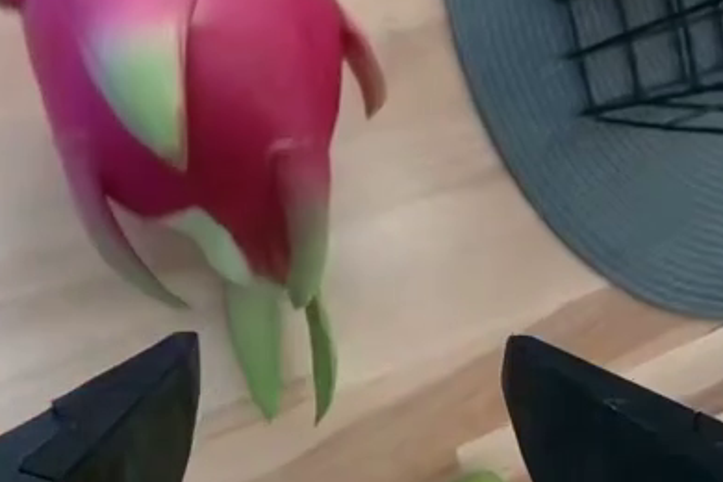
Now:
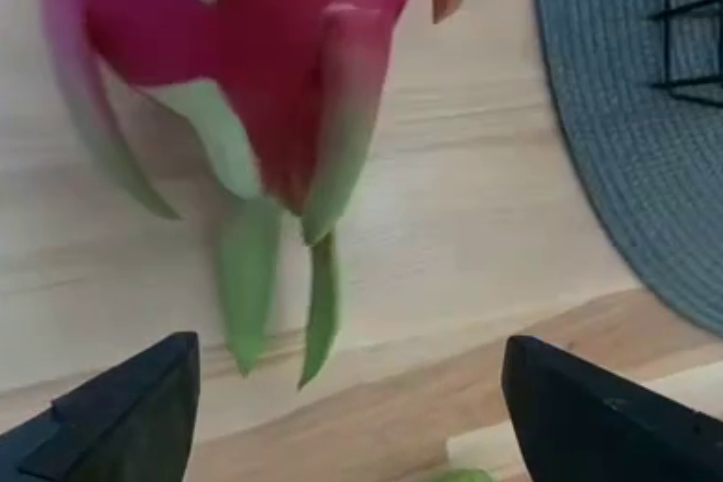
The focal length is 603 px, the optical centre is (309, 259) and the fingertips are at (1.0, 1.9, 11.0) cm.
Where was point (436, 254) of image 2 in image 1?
[417, 289]
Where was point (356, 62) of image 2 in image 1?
[304, 179]
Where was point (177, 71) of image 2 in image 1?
[172, 204]
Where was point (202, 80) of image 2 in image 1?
[193, 208]
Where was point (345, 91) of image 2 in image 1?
[299, 201]
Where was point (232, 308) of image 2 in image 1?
[250, 368]
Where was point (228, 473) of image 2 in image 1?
out of view
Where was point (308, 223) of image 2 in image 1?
[294, 293]
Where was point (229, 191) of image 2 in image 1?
[230, 281]
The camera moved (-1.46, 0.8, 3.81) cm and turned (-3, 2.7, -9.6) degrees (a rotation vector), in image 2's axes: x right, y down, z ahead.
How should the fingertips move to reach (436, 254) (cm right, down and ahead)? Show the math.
Match in image 1: (417, 289)
Lens distortion: small
Corrected for the turn = (417, 289) rotated by (3, -2.7, 9.6) degrees = (384, 273)
Disparity in x = 384 - 436 = -52 px
Pixels from centre = 384 - 309 = 75 px
Depth = (focal length · move right - pixels from centre · move ahead) / disparity = (603 · (-1.46) - 75 · 3.81) / (-52) = (-880.38 - 285.75) / (-52) = -1166.13 / (-52) = 22.4 cm
Right of the camera = (x - centre x) · depth / focal length = (436 - 309) · 22.4 / 603 = 4.7 cm
Down from the camera = (y - centre y) · depth / focal length = (254 - 259) · 22.4 / 603 = -0.2 cm
Offset = (right, down, depth) - fingertips = (4.7, -0.2, 22.4) - (1.0, 1.9, 11.0) = (3.7, -2.1, 11.4) cm
Between the fingers? no
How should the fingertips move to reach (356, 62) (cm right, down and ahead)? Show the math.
Match in image 1: (304, 179)
Lens distortion: small
Corrected for the turn = (304, 179) rotated by (3, -2.7, 9.6) degrees = (292, 145)
Disparity in y = 145 - 62 = 83 px
Pixels from centre = 145 - 259 = -114 px
Depth = (focal length · move down - pixels from centre · move ahead) / disparity = (603 · 0.8 - (-114) · 3.81) / 83 = (482.4 - (-434.34)) / 83 = 916.74 / 83 = 11.0 cm
Right of the camera = (x - centre x) · depth / focal length = (356 - 309) · 11.0 / 603 = 0.9 cm
Down from the camera = (y - centre y) · depth / focal length = (62 - 259) · 11.0 / 603 = -3.6 cm
Offset = (right, down, depth) - fingertips = (0.9, -3.6, 11.0) - (1.0, 1.9, 11.0) = (-0.1, -5.5, 0.0) cm
Between the fingers? no
